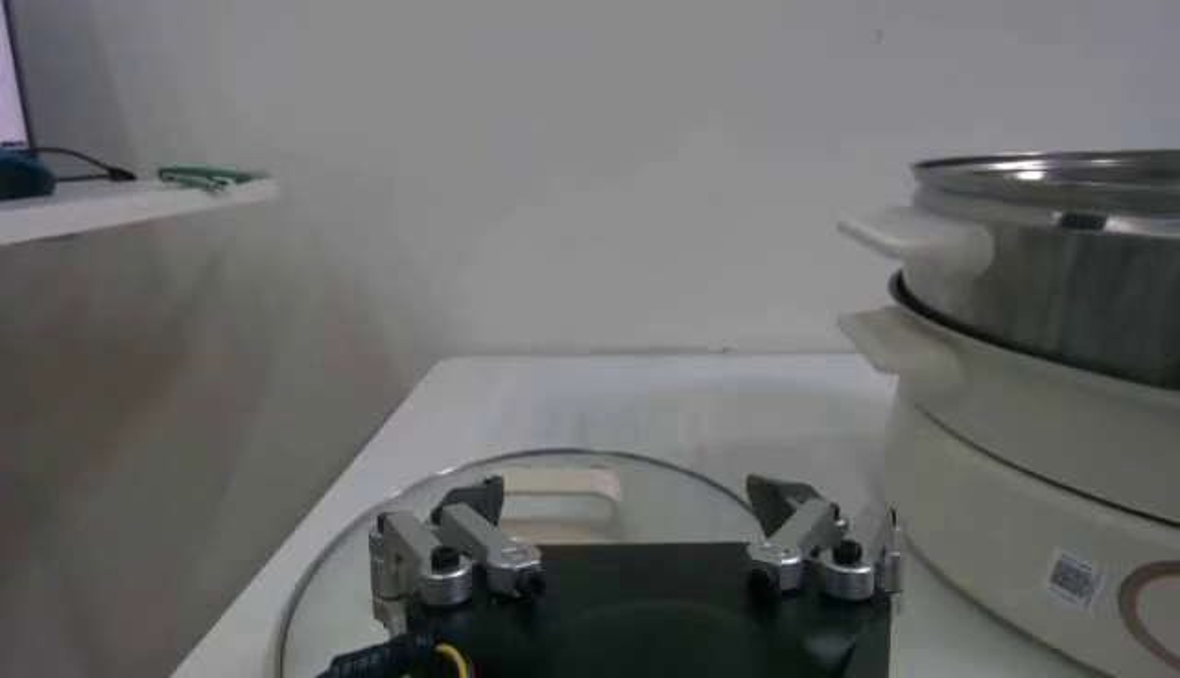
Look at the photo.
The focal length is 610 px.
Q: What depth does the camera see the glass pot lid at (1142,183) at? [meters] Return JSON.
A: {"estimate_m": 0.389}
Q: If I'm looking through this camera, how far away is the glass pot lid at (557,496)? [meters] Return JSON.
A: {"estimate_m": 0.323}
